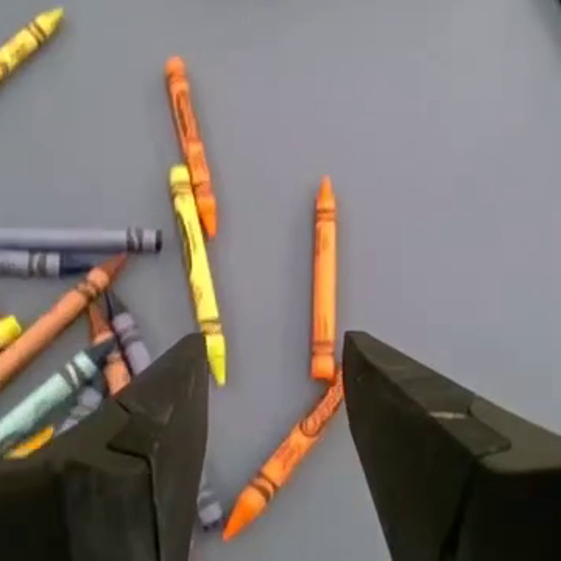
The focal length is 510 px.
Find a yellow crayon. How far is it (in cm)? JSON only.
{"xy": [184, 203], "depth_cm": 20.9}
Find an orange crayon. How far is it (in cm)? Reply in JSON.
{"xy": [187, 127], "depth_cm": 22.4}
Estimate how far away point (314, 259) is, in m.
0.217
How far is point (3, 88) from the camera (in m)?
0.220
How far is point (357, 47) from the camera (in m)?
0.277
